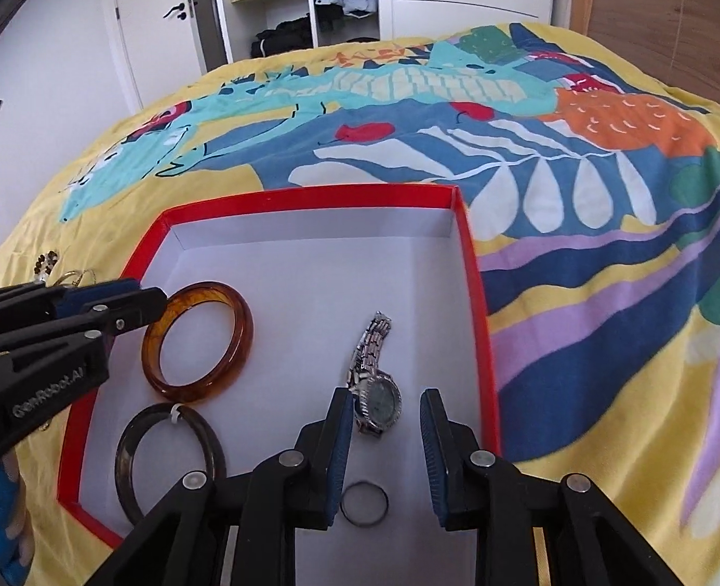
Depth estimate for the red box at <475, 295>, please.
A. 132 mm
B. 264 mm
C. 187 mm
A
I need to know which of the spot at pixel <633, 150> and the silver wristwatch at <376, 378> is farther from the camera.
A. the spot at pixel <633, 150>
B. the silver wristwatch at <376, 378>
A
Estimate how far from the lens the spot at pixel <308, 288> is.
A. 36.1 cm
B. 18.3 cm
B
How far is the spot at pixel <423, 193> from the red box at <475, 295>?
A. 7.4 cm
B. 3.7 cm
A
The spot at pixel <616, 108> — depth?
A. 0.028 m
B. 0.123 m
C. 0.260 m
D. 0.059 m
C
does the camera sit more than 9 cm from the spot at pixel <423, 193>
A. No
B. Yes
B
